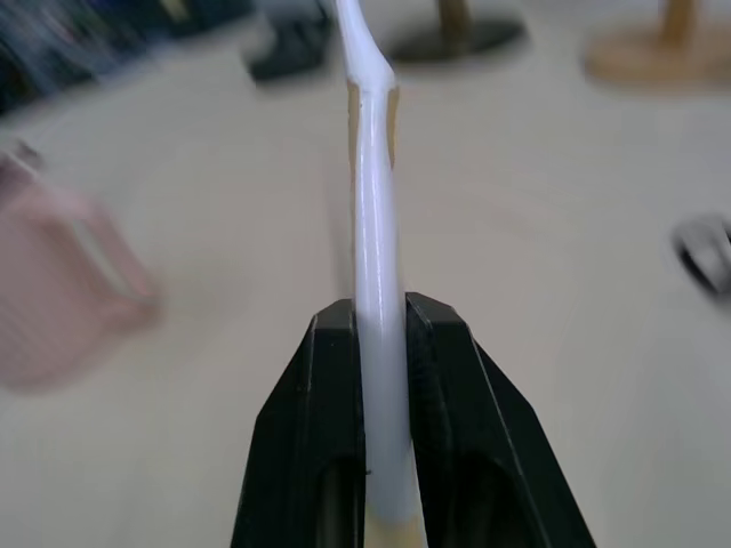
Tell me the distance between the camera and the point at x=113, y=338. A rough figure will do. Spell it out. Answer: two hundred seventy-three millimetres
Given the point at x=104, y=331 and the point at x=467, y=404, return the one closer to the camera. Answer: the point at x=467, y=404
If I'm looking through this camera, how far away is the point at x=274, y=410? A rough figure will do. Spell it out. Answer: sixty-three millimetres
